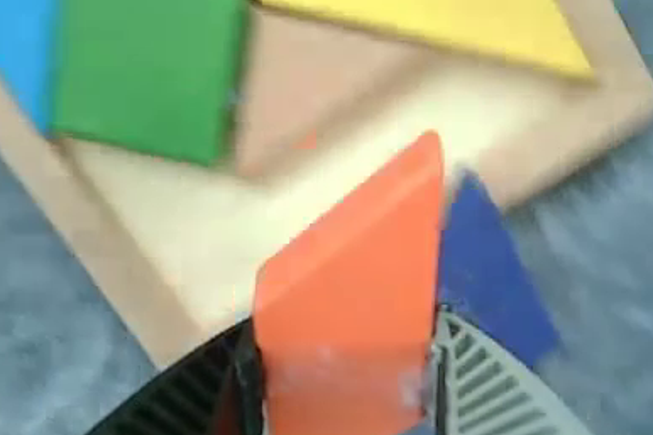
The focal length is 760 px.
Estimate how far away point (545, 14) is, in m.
0.15
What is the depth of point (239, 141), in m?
0.16
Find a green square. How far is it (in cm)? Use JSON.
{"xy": [153, 43], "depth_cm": 15.1}
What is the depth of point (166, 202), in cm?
16.7
